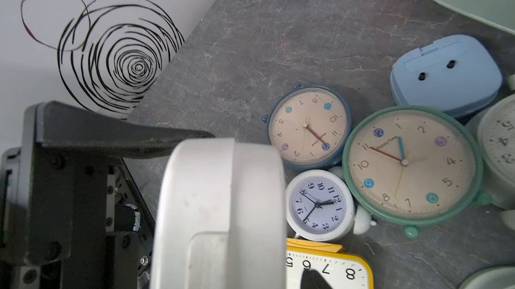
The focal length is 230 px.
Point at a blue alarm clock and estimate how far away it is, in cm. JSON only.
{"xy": [446, 77], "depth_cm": 26.9}
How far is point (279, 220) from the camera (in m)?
0.068
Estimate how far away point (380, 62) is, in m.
0.349
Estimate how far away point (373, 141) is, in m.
0.276
